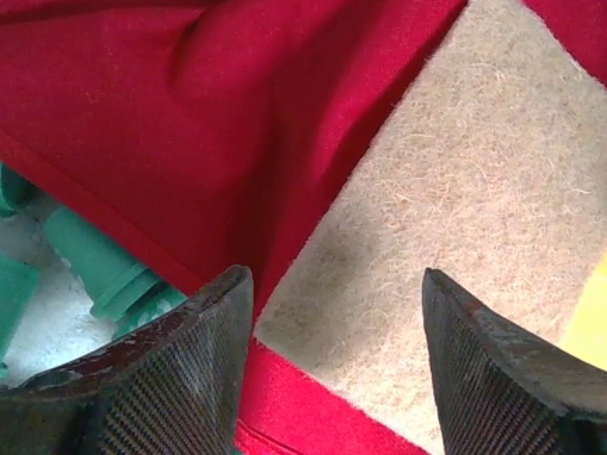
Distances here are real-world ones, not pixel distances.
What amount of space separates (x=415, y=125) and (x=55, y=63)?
4.71 inches

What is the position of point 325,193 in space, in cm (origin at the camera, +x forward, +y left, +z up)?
(17.8, -0.7, 1.1)

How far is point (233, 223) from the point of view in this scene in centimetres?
20.2

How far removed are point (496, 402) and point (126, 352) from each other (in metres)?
0.06

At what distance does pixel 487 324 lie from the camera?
10.0 centimetres

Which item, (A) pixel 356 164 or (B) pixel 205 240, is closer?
(A) pixel 356 164

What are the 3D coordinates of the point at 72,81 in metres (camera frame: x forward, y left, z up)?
(0.184, 0.076, 0.048)

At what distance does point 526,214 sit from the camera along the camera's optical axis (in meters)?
0.19

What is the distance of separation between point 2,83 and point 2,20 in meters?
0.04

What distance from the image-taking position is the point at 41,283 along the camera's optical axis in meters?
0.22

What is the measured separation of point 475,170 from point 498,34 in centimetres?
5.0

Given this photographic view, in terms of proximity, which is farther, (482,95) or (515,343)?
(482,95)

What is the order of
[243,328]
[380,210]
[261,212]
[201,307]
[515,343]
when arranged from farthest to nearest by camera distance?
1. [261,212]
2. [380,210]
3. [243,328]
4. [201,307]
5. [515,343]

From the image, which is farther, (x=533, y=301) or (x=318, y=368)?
(x=533, y=301)

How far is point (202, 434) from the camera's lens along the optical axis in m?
0.10

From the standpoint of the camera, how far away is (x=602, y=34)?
0.21 meters

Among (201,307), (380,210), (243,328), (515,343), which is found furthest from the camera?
(380,210)

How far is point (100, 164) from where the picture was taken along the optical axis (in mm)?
187

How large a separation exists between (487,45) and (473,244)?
0.07m

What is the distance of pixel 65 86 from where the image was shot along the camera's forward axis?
184mm

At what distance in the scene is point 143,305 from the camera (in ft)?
0.69

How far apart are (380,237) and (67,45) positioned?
122mm

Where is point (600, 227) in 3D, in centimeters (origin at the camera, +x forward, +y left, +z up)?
(20.0, -11.3, 0.0)
